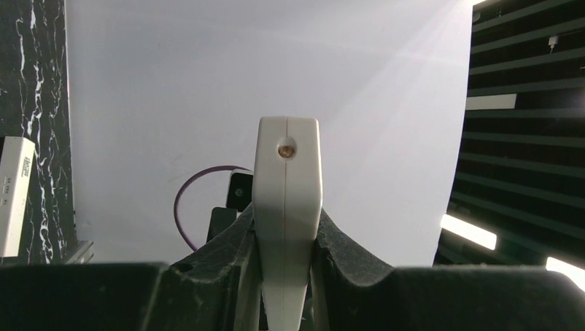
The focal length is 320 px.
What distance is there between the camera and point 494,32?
224.0 cm

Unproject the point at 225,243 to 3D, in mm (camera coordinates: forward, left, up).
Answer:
(93, 20, -23)

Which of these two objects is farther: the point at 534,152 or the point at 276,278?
the point at 534,152

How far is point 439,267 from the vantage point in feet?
0.111

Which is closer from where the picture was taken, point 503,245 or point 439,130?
point 439,130

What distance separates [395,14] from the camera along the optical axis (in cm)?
78.4

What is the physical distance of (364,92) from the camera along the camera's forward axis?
799 millimetres

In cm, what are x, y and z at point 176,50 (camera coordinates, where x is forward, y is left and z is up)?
(69.1, 25.5, 25.1)

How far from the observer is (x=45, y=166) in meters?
0.510

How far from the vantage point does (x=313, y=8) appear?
741 millimetres

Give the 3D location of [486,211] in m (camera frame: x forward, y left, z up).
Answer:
(2.236, -1.386, -0.327)

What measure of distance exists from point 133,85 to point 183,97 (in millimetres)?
105

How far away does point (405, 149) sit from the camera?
2.785ft

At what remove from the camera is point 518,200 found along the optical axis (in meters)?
2.049

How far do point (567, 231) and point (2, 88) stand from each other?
2.403 m

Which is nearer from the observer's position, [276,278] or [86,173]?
[276,278]

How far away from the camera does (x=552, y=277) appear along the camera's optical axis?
33 millimetres

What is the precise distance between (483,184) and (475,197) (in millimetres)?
114

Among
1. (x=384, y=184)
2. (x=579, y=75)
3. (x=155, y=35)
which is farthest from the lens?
(x=579, y=75)

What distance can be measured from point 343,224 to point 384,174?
174 mm

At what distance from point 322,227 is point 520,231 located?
2.418m

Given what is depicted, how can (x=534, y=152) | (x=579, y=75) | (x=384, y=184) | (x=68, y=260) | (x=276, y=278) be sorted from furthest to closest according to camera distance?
1. (x=534, y=152)
2. (x=579, y=75)
3. (x=384, y=184)
4. (x=68, y=260)
5. (x=276, y=278)

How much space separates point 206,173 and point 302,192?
0.685 meters
